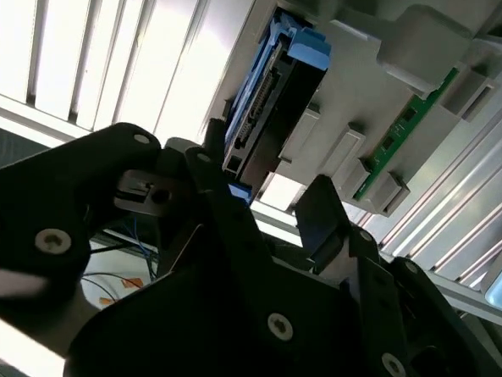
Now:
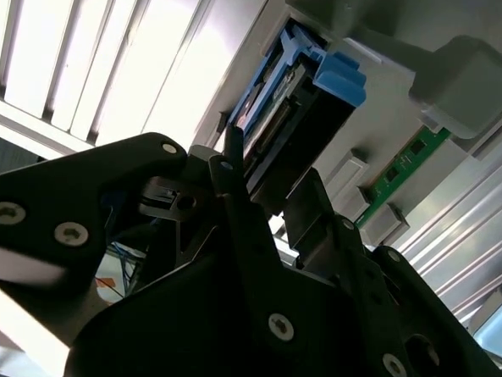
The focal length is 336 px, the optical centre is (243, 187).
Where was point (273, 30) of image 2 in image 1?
[263, 21]
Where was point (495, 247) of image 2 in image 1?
[499, 207]
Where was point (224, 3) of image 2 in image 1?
[218, 4]
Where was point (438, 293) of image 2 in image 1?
[449, 257]
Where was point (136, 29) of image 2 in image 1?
[144, 34]
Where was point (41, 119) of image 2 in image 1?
[66, 120]
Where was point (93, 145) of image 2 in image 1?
hidden
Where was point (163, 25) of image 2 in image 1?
[167, 27]
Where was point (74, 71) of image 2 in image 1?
[93, 76]
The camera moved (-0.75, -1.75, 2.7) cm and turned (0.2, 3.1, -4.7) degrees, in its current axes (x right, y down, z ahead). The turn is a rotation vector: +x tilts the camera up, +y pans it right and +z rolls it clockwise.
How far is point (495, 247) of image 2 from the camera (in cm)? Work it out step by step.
Match in image 1: (499, 207)
Lens distortion: small
Without the rotation = (499, 207) rotated by (-0.2, -3.1, 4.7) degrees = (469, 227)
Shift in x = 469 - 495 = -26 px
Pixels from centre = 469 - 243 = 226 px
Depth = (focal length × move right - pixels from centre × move ahead) / shift = (336 × (-0.75) - 226 × 2.7) / (-26) = (-252 - 610.2) / (-26) = -862.2 / (-26) = 33.2 cm
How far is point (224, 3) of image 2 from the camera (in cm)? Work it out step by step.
Match in image 1: (218, 4)
Lens distortion: small
Without the rotation = (218, 4) rotated by (-0.2, -3.1, 4.7) degrees = (215, 3)
Shift in x = 215 - 224 = -9 px, too small to triangulate
Depth ≈ 23.5 cm
